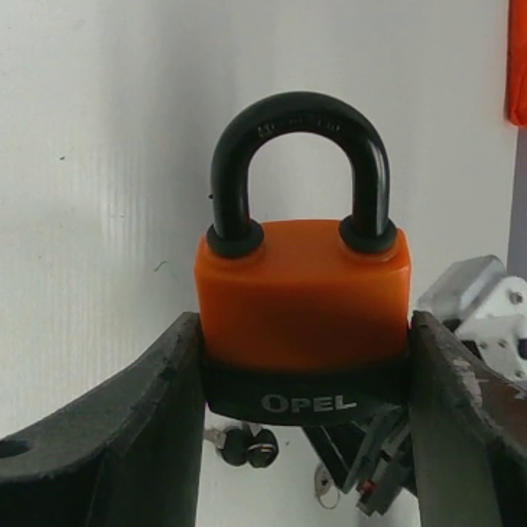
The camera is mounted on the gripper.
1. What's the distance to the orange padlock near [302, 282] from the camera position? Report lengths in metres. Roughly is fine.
Around 0.12m.
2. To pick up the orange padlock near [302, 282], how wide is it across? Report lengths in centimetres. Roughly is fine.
The orange padlock near [302, 282]: about 4cm.
